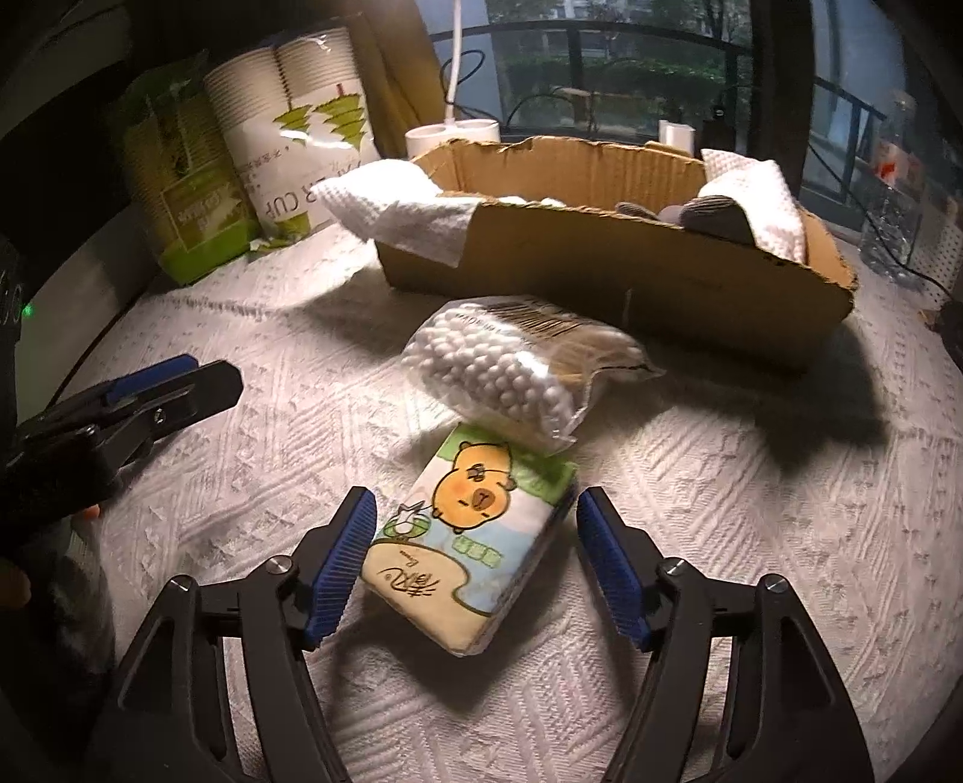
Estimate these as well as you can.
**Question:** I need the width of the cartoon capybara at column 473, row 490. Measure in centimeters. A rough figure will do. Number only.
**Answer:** 2

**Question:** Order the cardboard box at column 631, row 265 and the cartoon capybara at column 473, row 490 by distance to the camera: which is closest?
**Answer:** cartoon capybara

